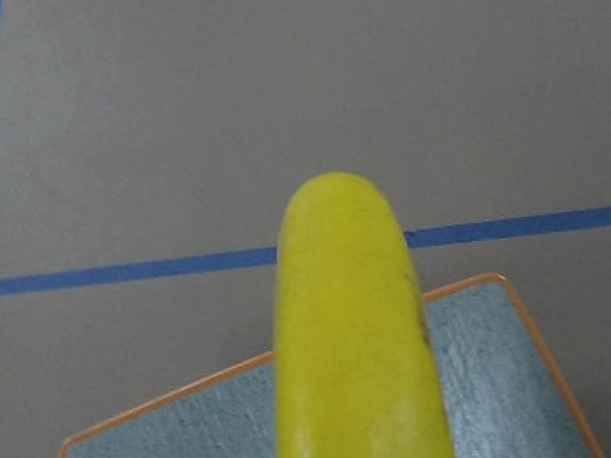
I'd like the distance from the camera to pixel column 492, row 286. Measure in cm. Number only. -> 28.7
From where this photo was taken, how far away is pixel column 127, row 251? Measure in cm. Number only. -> 42.0
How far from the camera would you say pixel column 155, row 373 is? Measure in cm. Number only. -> 38.7
